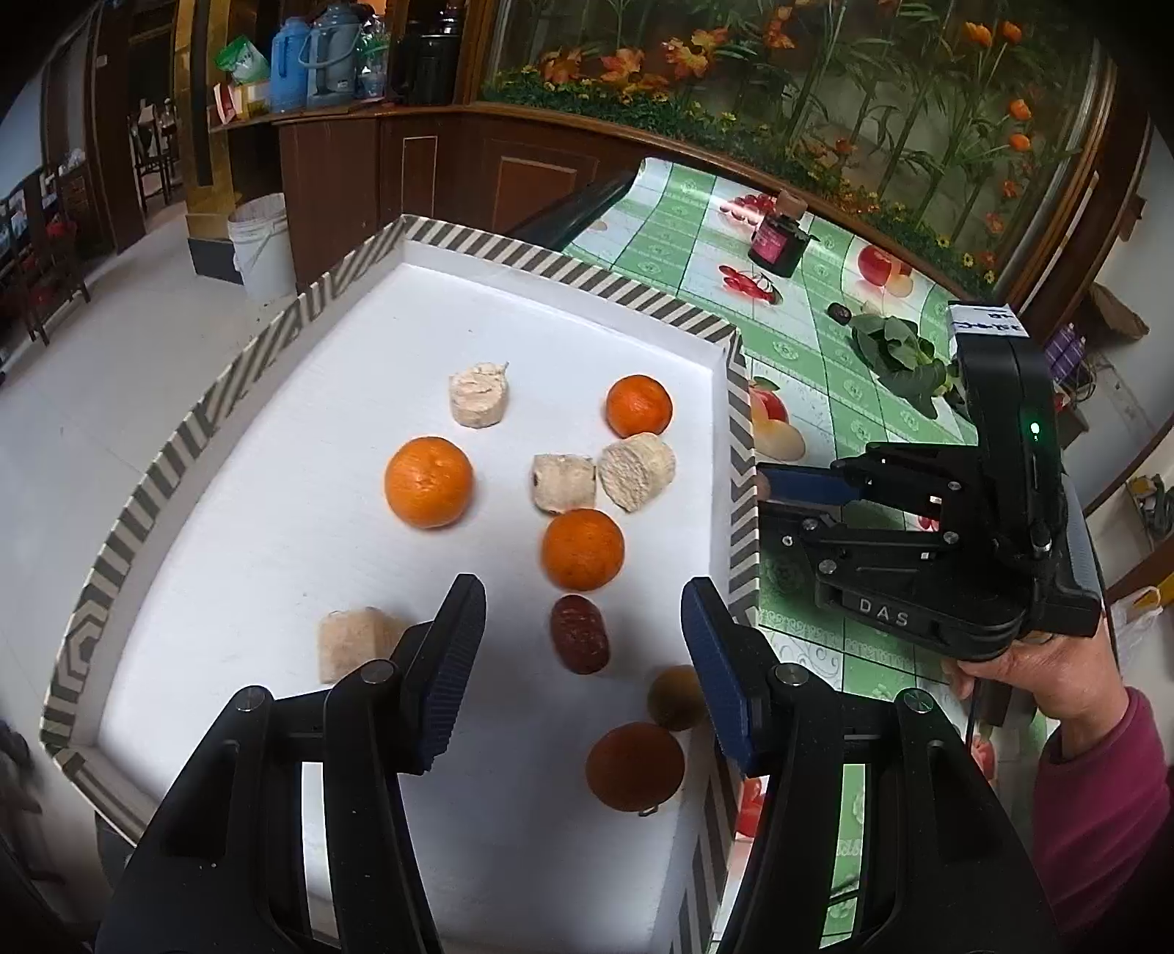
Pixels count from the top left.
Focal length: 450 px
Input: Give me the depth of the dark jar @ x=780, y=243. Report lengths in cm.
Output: 40.4
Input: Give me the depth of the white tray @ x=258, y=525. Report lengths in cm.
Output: 14.7
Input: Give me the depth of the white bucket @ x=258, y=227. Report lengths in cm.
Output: 111.4
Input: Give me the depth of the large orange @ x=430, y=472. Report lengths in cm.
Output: 15.2
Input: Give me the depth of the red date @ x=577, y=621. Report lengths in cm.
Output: 15.2
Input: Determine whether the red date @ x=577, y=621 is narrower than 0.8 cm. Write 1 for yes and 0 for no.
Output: 0
